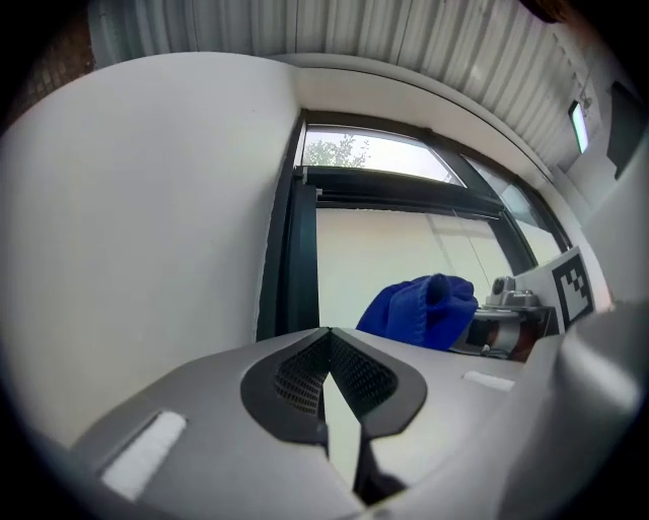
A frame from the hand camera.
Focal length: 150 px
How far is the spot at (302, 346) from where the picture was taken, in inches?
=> Depth: 3.2 inches.
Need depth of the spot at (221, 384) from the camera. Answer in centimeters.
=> Its depth is about 4.3 centimeters.
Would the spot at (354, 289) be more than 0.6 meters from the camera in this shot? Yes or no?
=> no
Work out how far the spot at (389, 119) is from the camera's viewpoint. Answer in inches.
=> 32.5 inches.
